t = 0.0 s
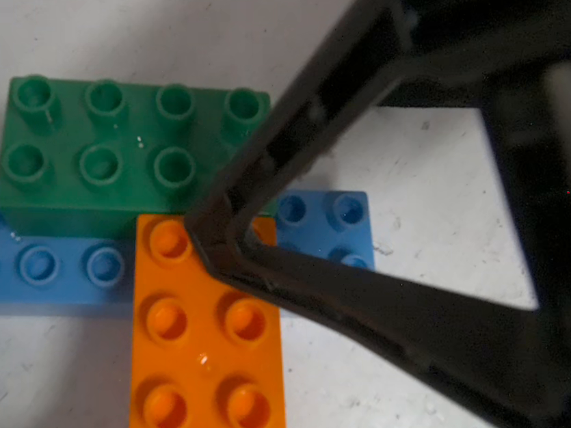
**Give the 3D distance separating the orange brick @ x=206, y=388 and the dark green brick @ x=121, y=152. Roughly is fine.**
~2 inches

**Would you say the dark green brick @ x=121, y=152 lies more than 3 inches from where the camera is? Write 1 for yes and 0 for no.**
1

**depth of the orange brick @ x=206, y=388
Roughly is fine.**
~3 inches

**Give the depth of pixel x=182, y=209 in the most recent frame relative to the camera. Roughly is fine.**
~4 inches

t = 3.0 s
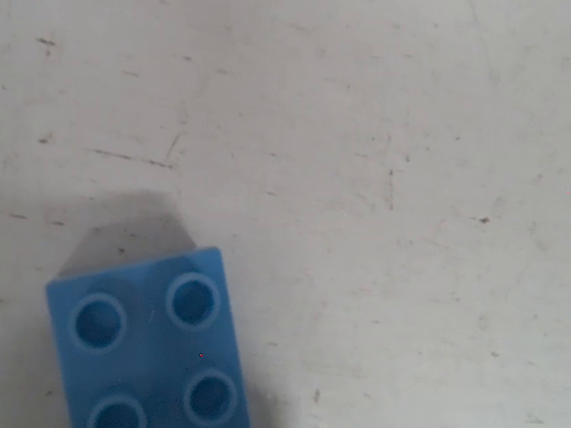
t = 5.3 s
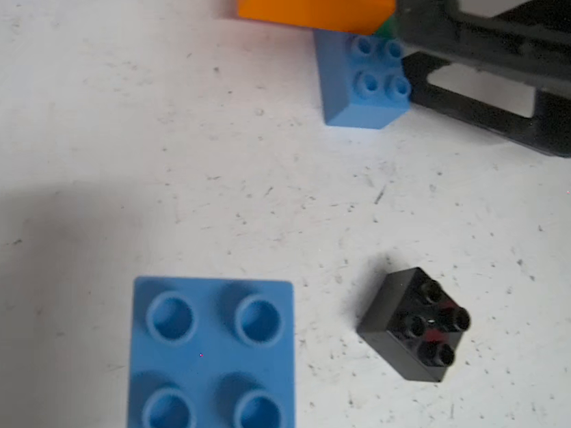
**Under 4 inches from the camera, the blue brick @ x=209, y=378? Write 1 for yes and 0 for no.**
1

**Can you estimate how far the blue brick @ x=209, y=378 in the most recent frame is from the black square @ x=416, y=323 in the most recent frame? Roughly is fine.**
~5 inches

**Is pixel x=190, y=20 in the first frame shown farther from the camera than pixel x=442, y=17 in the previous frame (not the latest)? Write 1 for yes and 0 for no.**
1

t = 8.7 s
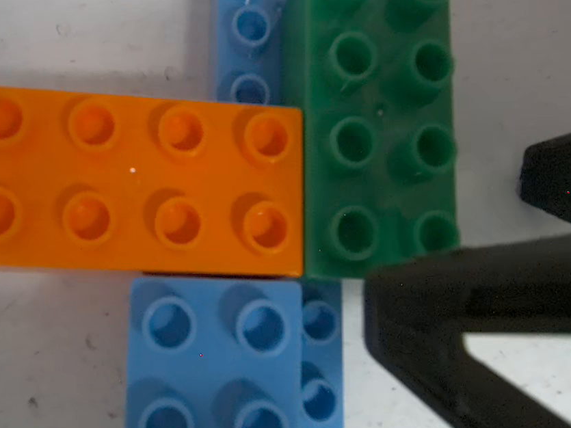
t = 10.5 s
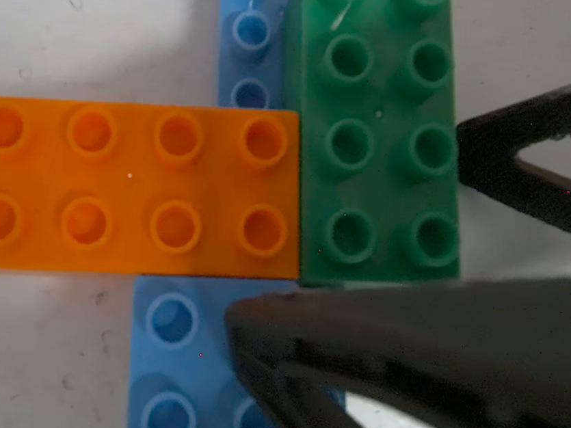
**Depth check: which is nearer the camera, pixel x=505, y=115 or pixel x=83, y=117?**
pixel x=83, y=117

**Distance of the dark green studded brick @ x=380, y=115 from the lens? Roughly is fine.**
~4 inches

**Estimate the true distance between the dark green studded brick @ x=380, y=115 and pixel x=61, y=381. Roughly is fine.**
~4 inches

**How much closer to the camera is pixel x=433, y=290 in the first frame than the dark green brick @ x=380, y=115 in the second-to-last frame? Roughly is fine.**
1 inch

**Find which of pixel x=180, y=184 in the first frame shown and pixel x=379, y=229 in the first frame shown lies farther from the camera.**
pixel x=379, y=229 in the first frame shown

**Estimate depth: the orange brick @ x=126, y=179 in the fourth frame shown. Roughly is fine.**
~3 inches

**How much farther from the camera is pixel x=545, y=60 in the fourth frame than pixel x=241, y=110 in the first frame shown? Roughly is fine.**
2 inches

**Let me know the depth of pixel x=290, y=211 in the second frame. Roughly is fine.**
~4 inches

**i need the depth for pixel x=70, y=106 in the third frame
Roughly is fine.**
~6 inches

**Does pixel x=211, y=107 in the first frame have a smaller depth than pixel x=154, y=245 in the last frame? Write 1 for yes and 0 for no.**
0

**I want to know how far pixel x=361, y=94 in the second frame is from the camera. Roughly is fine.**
~5 inches

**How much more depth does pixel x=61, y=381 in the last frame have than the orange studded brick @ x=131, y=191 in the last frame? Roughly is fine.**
~1 inch

